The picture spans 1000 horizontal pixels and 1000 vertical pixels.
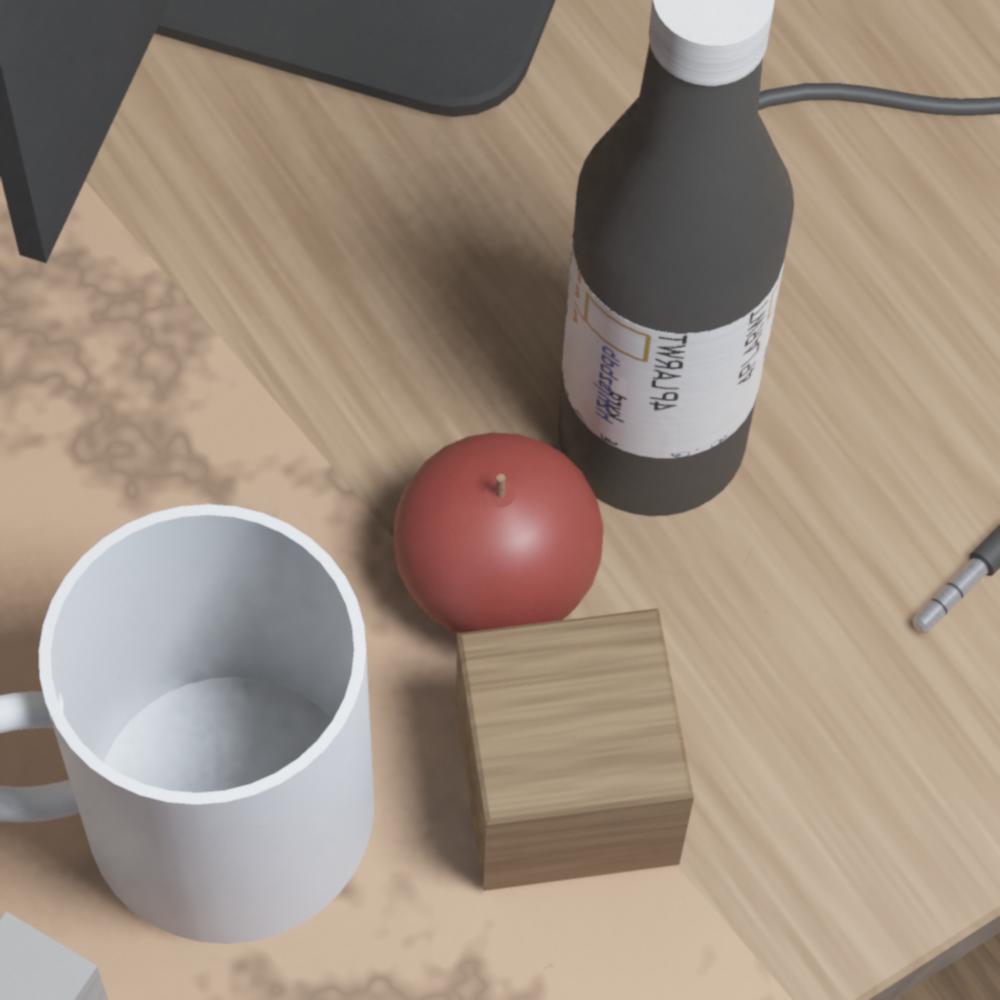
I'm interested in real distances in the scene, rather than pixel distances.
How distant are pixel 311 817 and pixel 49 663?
0.270 ft

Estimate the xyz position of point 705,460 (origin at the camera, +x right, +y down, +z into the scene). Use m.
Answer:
(0.062, -0.012, 0.897)

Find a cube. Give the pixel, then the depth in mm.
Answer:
(572,749), 825 mm

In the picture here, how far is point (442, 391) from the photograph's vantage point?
0.943 meters

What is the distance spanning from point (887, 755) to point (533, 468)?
0.139m

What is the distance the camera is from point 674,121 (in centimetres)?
75.7

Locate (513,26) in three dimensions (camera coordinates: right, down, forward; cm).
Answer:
(0.5, -15.9, 99.4)

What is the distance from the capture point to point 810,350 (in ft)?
3.123

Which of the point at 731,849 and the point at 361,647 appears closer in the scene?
the point at 361,647

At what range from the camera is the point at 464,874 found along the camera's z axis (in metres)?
0.869

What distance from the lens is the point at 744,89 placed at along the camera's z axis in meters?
0.748

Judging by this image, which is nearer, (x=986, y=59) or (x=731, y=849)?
(x=731, y=849)

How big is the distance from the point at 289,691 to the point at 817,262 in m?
0.228

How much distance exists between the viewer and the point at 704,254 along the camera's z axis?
79.2cm

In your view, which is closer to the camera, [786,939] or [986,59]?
[786,939]

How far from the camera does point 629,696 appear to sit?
0.832 meters

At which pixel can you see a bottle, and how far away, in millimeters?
(676, 267), 795 millimeters

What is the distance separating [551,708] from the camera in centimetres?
83.0

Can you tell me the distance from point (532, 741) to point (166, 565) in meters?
0.113
